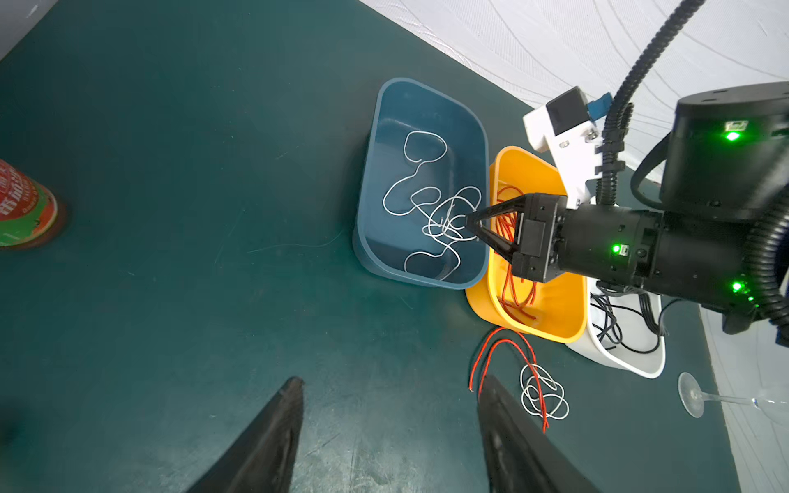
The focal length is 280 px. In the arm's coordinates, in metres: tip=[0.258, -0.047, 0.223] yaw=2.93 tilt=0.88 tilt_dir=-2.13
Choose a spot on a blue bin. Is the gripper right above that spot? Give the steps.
Blue bin: at (412, 107)
Going straight down, the gripper lands at: (309, 361)
Offset right in the image ≈ 0.103 m
Offset up in the image ≈ 0.303 m
Image right, in the arm's axes = (cos(yaw), sin(yaw)) = (cos(2.93), sin(2.93)) = (-0.978, 0.210)
Image up, in the arm's axes = (-sin(yaw), cos(yaw)) = (-0.210, -0.978)
Move = offset right × image right + offset up × image up = 0.103 × (-0.978, 0.210) + 0.303 × (-0.210, -0.978) = (-0.164, -0.275) m
New position = tip + move = (0.258, -0.047) + (-0.164, -0.275) = (0.094, -0.322) m
Length of the move = √((-0.164)² + (-0.275)²) = 0.320 m
Lined up (within 0.02 m)? 0.320 ≥ 0.02, so no
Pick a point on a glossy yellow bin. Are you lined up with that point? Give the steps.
Glossy yellow bin: at (560, 305)
Going straight down, the gripper lands at: (309, 361)
Offset right in the image ≈ 0.340 m
Offset up in the image ≈ 0.064 m
Image right, in the arm's axes = (cos(yaw), sin(yaw)) = (cos(2.93), sin(2.93)) = (-0.978, 0.210)
Image up, in the arm's axes = (-sin(yaw), cos(yaw)) = (-0.210, -0.978)
Move = offset right × image right + offset up × image up = 0.340 × (-0.978, 0.210) + 0.064 × (-0.210, -0.978) = (-0.346, 0.009) m
New position = tip + move = (0.258, -0.047) + (-0.346, 0.009) = (-0.088, -0.038) m
Length of the move = √((-0.346)² + 0.009²) = 0.346 m
Lined up (within 0.02 m)? 0.346 ≥ 0.02, so no
